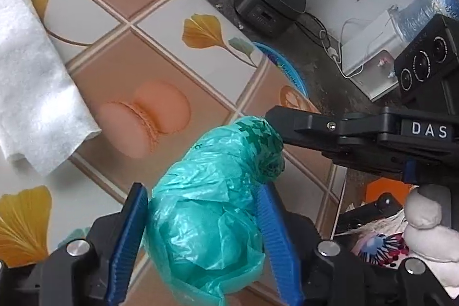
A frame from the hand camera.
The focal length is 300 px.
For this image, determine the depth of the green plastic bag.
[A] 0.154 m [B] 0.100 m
B

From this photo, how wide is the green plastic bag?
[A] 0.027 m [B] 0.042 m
B

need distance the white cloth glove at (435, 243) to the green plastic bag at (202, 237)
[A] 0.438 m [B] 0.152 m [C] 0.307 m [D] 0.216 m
B

